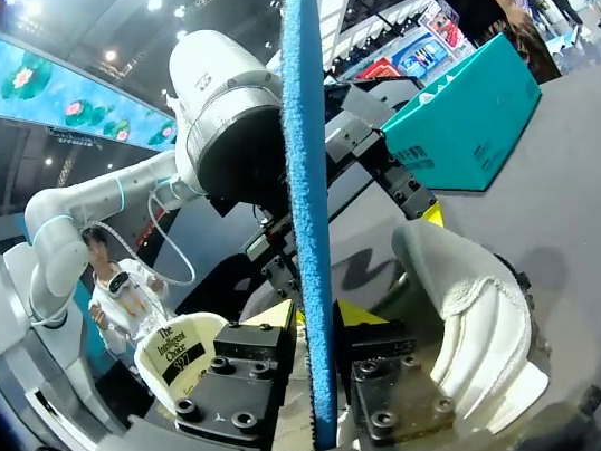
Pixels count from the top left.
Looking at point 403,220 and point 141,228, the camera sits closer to point 403,220.
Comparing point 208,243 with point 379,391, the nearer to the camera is point 379,391.
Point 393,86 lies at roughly two hundred thirty centimetres from the camera.
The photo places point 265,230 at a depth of eighteen centimetres.
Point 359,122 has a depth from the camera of fourteen centimetres.
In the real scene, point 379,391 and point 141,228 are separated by five hundred ninety-two centimetres, point to point.
